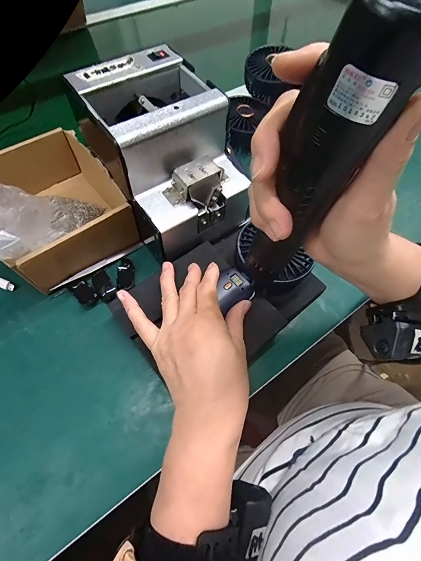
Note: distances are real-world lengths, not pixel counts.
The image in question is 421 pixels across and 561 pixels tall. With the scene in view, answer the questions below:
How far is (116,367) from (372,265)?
0.26 meters

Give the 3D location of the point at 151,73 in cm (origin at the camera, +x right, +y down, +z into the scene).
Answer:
(-6.3, -22.1, 31.5)

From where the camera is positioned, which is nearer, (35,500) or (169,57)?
(35,500)

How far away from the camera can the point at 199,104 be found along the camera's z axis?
28.8cm

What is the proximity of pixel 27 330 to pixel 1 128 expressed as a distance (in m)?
0.36

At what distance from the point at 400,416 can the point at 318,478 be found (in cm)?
8.9

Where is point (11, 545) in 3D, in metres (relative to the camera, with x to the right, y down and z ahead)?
(-0.162, 0.216, 0.240)

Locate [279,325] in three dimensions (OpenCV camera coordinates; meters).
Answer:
(0.071, 0.047, 0.304)

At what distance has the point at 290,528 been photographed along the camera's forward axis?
0.709 feet

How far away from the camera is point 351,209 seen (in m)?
0.16

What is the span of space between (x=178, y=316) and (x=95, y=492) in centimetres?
17.0

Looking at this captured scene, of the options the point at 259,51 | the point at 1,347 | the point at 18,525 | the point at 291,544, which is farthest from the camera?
the point at 259,51

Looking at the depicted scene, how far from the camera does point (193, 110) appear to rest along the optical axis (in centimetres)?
28.5

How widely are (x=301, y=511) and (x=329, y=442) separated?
7.7 centimetres

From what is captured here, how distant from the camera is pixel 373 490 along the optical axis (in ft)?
0.68

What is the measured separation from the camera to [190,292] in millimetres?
280

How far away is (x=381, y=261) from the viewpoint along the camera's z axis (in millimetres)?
203

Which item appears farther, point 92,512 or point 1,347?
point 1,347

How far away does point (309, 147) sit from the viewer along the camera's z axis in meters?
0.15

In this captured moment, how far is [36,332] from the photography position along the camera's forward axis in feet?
1.07

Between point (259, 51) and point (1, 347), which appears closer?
point (1, 347)

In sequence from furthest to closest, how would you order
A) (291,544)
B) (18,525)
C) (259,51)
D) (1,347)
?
(259,51) > (1,347) > (18,525) > (291,544)

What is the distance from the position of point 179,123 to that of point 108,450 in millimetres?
316
